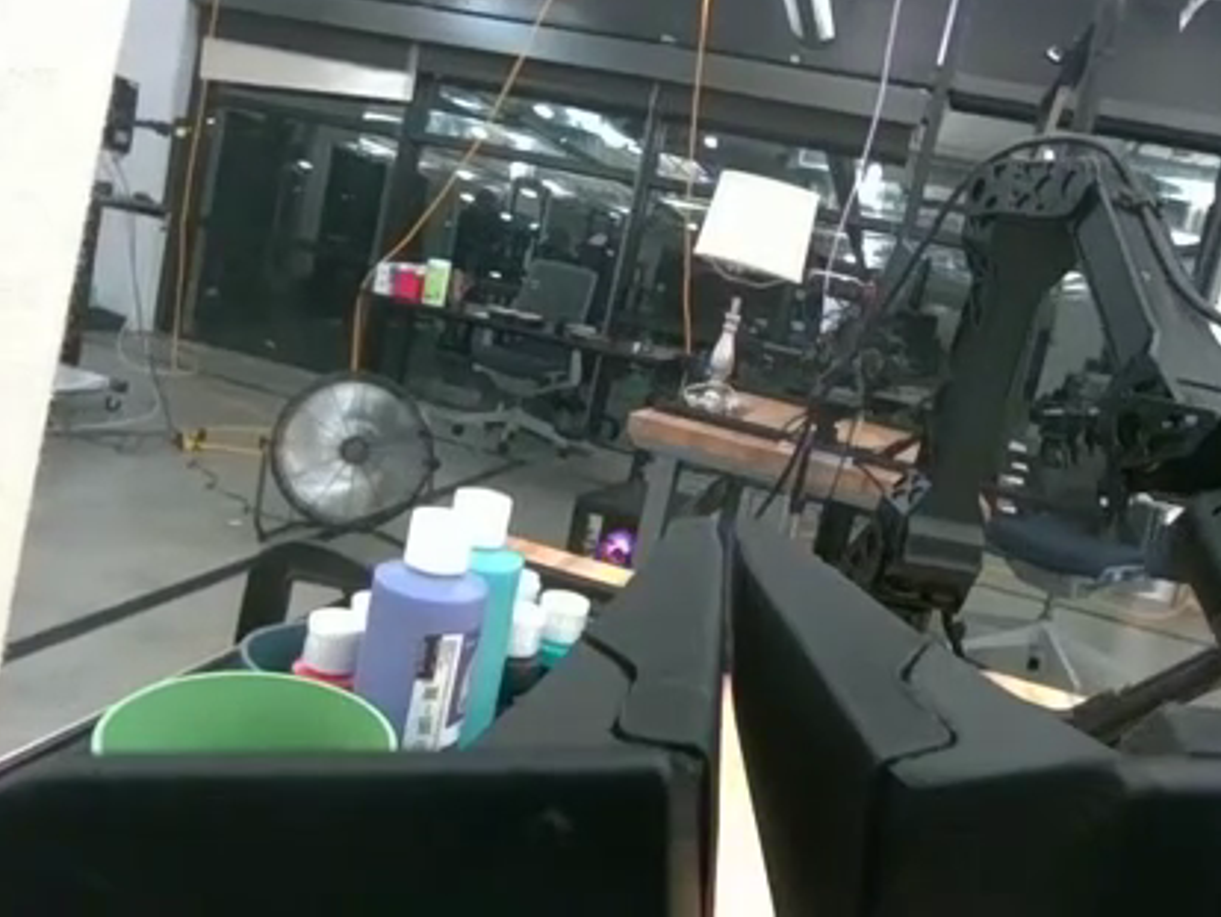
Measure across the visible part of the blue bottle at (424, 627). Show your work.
Real span ~ 5.2 cm
Edges: (366, 617), (479, 637)
Apparent span = sqrt((479 - 366)**2 + (637 - 617)**2) = 115 px
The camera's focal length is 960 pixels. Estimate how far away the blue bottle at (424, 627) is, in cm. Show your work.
Distance = focal length * real span / apparent span = 960 * 5.2 / 115 = 43.4 cm
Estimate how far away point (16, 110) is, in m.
0.327
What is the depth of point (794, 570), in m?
0.089
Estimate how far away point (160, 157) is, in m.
4.603
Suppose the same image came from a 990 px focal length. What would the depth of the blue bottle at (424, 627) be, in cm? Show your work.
Distance = focal length * real span / apparent span = 990 * 5.2 / 115 = 44.8 cm
